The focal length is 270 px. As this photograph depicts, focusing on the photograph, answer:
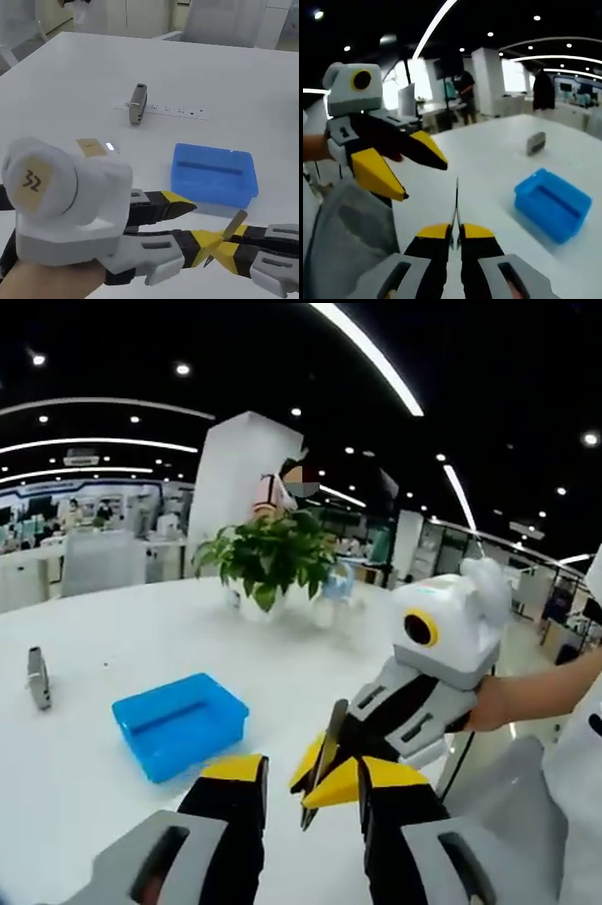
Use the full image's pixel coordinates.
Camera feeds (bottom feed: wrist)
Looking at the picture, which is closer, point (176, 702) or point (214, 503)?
point (176, 702)

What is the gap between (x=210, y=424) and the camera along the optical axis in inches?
119.94

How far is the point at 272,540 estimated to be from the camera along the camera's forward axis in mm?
648

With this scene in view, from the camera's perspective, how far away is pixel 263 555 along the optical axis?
0.637 meters

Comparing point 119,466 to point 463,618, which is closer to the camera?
point 463,618

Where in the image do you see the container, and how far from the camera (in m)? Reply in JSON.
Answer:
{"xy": [182, 747], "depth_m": 0.255}

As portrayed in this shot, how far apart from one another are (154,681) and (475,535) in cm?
590.8

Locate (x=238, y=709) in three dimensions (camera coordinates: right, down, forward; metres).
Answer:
(-0.089, 0.147, 0.345)

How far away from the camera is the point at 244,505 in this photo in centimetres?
304.2

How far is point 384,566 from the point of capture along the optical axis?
1.960 metres

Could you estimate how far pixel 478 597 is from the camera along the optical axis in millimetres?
133

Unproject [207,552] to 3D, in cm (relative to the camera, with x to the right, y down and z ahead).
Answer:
(-26.1, -14.5, 70.2)

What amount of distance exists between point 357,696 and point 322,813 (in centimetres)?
18.4

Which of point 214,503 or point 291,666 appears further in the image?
point 214,503

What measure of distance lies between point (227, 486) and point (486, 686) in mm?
3299

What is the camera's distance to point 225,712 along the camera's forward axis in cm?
37.0

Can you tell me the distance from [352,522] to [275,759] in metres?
4.971

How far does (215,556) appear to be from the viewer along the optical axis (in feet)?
2.273
